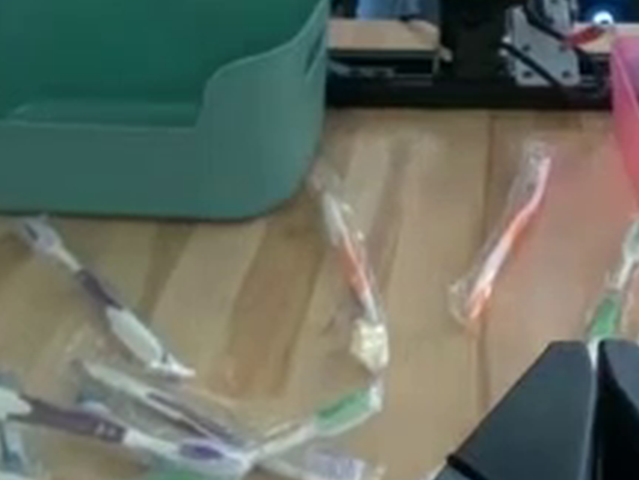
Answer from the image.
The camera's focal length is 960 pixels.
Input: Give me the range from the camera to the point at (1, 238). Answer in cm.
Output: 65.0
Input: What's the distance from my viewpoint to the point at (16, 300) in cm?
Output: 59.3
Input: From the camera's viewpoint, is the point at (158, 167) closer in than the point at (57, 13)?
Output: yes
